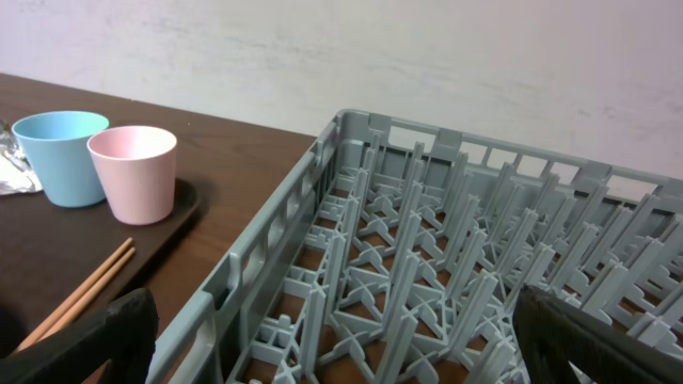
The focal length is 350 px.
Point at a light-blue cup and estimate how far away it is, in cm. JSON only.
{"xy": [62, 144], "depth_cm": 31.4}
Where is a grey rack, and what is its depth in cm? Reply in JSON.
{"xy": [359, 289], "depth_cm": 29.8}
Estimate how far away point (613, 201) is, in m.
0.447
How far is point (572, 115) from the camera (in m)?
0.539
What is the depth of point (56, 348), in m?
0.062
